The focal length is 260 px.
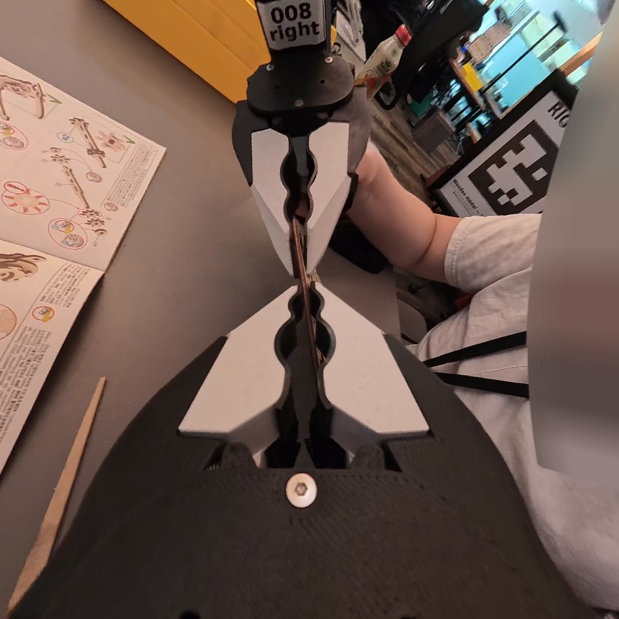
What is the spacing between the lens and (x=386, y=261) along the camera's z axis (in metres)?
0.41

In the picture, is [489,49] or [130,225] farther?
[489,49]

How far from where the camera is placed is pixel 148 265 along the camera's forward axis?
21.2 centimetres

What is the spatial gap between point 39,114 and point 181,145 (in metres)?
0.11

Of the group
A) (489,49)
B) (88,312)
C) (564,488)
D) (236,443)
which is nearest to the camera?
(236,443)

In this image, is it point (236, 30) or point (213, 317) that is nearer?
point (213, 317)

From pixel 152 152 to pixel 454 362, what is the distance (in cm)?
43.3

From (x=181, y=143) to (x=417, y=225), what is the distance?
0.31 metres

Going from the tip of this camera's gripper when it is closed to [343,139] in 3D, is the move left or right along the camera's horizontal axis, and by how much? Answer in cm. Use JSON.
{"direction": "right", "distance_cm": 2.2}

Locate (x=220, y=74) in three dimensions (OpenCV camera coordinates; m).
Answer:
(-0.113, -0.299, 0.331)

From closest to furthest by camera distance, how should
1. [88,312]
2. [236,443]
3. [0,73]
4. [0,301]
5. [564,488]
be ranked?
[236,443], [0,301], [88,312], [0,73], [564,488]

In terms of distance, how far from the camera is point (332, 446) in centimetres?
24.1

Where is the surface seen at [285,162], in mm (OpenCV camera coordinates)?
(-15, -92, 162)

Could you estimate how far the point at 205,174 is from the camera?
283mm

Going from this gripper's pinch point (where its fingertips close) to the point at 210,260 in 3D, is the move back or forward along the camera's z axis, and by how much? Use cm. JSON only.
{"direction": "forward", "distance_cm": 9.4}

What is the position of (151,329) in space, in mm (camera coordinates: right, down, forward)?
(-119, 15, 195)

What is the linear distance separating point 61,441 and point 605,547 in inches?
15.28

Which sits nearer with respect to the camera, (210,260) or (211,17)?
(210,260)

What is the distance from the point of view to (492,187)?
0.64m

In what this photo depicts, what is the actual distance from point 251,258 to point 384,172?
0.20 metres

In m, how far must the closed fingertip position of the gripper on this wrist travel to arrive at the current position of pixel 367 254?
0.26

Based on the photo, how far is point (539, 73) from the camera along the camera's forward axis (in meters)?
3.97

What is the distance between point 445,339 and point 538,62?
20.382ft

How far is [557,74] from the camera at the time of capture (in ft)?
1.68

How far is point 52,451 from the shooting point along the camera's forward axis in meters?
0.14

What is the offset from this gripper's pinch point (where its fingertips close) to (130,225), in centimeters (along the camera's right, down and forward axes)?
(-14.8, -5.5, 6.2)

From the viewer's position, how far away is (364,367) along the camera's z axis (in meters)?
0.08
